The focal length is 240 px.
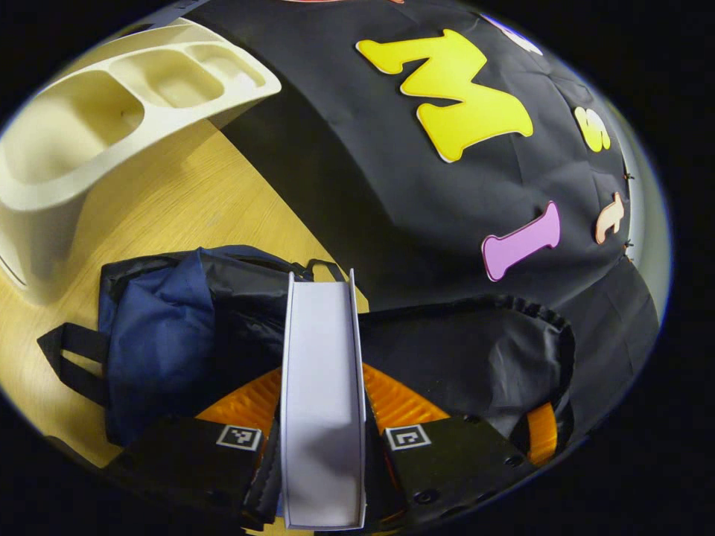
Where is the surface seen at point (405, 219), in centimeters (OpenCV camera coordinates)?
(10.8, -12.0, 50.2)

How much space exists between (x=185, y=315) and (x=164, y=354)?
4.1cm

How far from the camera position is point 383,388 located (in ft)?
0.365

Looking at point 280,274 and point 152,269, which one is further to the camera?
point 280,274

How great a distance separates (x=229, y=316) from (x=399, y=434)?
0.177 meters

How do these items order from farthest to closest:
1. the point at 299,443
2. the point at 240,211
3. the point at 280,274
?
1. the point at 240,211
2. the point at 280,274
3. the point at 299,443

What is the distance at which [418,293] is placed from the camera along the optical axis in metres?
0.654

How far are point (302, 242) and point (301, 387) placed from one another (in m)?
0.420

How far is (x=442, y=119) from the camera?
14.12 inches

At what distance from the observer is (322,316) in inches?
4.95

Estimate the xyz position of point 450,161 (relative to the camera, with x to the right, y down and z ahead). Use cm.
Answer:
(20.3, -24.8, 41.8)

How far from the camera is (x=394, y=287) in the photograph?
2.145 ft

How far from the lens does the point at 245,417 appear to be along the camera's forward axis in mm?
74

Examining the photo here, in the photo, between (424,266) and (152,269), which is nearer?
(152,269)

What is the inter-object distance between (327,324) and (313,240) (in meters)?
0.435

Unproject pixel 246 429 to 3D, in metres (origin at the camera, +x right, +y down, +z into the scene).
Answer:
(-0.038, 0.068, 0.060)

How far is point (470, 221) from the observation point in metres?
0.501

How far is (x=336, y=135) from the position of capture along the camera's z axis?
1.227 feet

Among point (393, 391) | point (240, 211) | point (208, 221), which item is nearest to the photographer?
point (393, 391)

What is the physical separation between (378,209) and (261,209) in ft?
0.788

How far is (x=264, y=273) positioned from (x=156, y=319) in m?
0.106

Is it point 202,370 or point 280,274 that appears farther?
point 280,274

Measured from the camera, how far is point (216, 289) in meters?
0.166
